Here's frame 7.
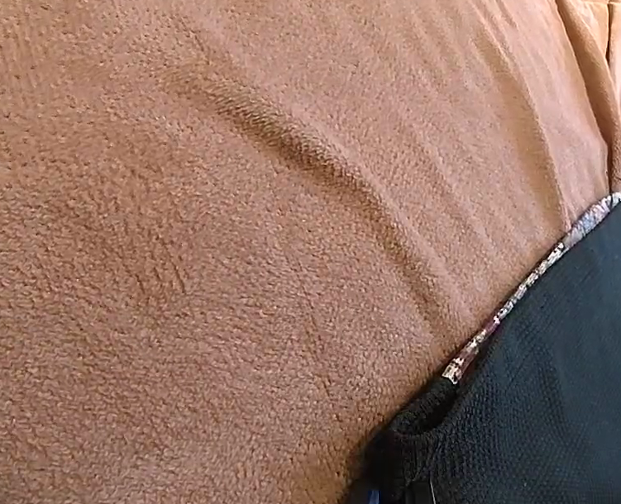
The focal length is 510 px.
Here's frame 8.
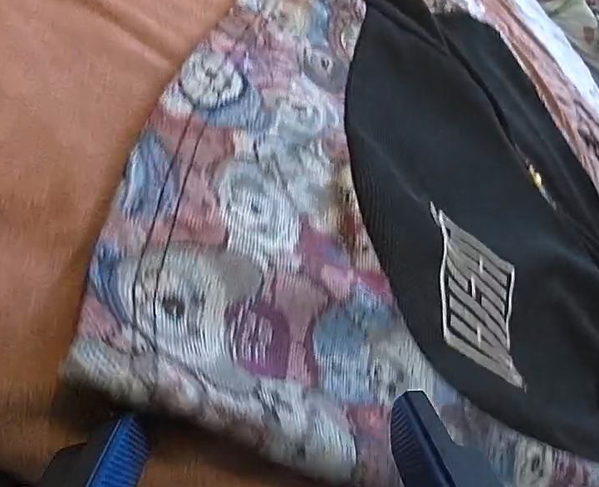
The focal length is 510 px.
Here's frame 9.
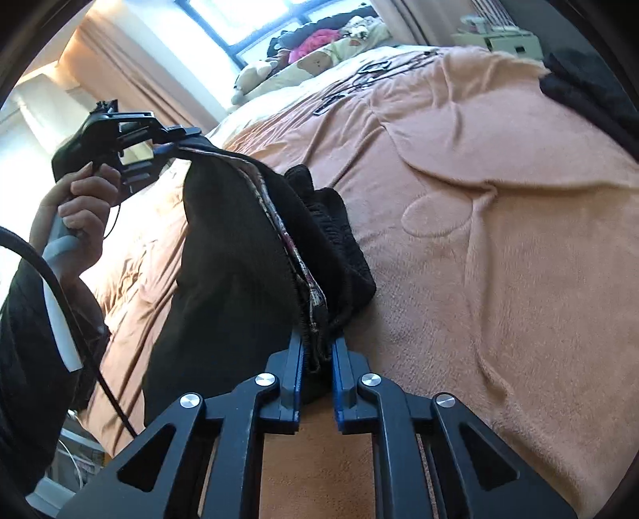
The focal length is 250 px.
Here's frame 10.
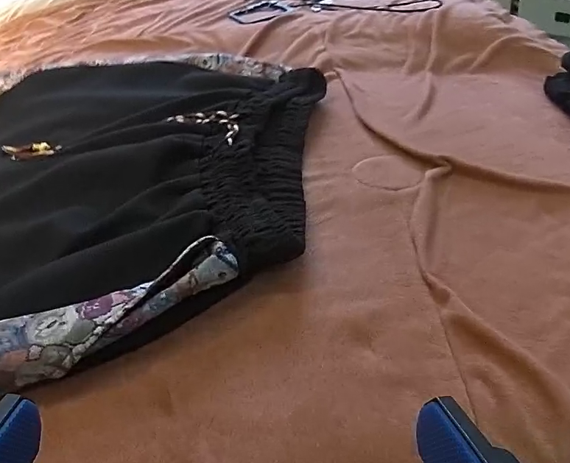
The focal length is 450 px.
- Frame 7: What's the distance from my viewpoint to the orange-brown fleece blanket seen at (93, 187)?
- around 8.5 cm
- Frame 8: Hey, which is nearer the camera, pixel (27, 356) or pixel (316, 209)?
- pixel (27, 356)
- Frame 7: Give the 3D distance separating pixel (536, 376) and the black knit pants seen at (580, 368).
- around 3.7 cm
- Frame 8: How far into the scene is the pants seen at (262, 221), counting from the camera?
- around 15.7 cm
